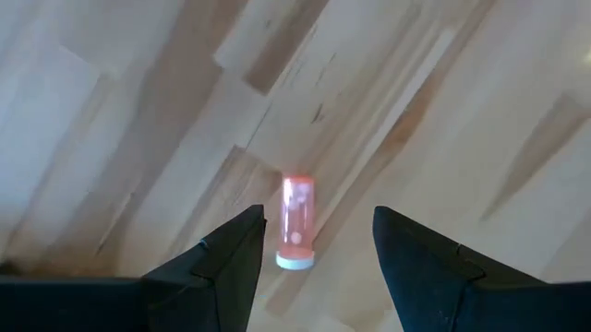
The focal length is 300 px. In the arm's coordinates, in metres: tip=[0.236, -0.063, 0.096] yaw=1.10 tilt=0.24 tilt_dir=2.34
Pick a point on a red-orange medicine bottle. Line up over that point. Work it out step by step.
Red-orange medicine bottle: at (295, 221)
Where the gripper would land: (300, 175)
Offset right in the picture ≈ -0.003 m
Offset up in the picture ≈ -0.033 m
Picture right, in the arm's axes = (cos(yaw), sin(yaw)) = (cos(1.10), sin(1.10)) = (0.454, 0.891)
Picture up, in the arm's axes = (-sin(yaw), cos(yaw)) = (-0.891, 0.454)
Move = offset right × picture right + offset up × picture up = -0.003 × (0.454, 0.891) + (-0.033) × (-0.891, 0.454) = (0.028, -0.018) m
New position = tip + move = (0.236, -0.063) + (0.028, -0.018) = (0.264, -0.081) m
Distance to move = √(0.028² + (-0.018)²) = 0.033 m
Lined up before the move (within 0.02 m)? 0.033 ≥ 0.02, so no
